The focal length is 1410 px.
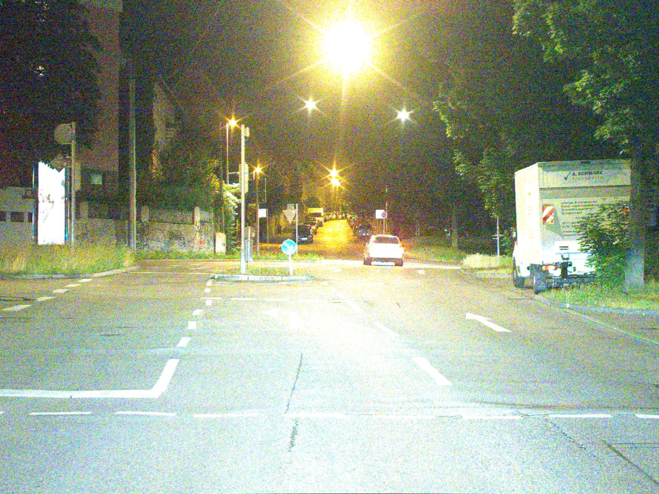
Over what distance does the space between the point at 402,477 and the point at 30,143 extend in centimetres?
4605

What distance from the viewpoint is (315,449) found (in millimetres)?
9830

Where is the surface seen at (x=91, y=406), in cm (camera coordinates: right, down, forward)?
(-204, 135, 1212)

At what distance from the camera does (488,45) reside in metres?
43.3

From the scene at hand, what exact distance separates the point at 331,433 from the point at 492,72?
37.3 m

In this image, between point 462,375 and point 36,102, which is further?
point 36,102

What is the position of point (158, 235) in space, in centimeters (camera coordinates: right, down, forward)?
(-849, -55, 7009)

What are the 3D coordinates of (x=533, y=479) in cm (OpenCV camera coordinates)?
(126, 143, 871)

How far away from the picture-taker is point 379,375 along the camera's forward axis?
14968mm

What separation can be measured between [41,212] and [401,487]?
2279 inches

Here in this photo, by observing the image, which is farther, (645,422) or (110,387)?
(110,387)

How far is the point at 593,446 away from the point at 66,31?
43369 mm

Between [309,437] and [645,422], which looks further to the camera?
[645,422]

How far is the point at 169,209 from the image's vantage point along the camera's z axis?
233 ft

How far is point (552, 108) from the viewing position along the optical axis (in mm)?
42431

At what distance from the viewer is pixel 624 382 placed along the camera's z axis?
14491 millimetres

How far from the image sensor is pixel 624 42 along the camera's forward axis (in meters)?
27.1

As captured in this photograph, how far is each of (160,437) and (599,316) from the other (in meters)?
15.8

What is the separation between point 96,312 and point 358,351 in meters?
7.85

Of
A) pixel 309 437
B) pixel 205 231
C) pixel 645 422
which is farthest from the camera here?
pixel 205 231

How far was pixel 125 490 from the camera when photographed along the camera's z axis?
27.0 ft

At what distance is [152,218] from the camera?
70.0m

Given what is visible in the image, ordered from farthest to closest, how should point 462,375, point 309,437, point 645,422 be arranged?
point 462,375
point 645,422
point 309,437
